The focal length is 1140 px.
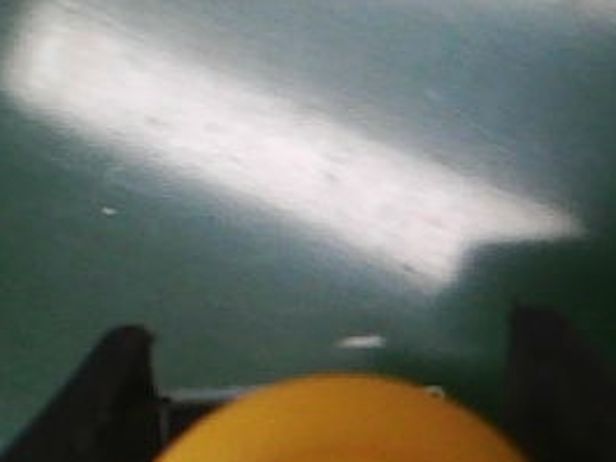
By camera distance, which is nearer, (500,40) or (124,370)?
(124,370)

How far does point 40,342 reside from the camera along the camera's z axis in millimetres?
216

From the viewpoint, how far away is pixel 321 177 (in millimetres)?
205

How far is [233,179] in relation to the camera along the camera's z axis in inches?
8.22

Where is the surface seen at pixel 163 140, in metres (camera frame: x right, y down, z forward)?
(-0.027, -0.017, 0.212)

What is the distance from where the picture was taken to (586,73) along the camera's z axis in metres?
0.195

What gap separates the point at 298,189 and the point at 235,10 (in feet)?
0.117

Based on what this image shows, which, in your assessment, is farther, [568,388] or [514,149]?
[514,149]

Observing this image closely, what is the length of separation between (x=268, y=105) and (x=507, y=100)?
0.043 meters

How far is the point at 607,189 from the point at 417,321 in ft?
0.130

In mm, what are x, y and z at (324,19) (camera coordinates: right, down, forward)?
(3, -38, 206)

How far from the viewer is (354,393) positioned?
0.098m

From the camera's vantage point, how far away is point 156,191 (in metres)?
0.212

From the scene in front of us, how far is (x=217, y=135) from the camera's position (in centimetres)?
21.0

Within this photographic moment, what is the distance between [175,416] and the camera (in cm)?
11.4

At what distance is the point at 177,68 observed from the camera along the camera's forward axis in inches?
8.35

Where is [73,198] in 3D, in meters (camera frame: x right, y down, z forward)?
(-0.044, -0.006, 0.215)

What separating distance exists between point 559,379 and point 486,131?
10.5cm

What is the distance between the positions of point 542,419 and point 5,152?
146 millimetres

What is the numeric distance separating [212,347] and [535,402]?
113 mm

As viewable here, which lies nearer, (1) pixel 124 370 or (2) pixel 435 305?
(1) pixel 124 370
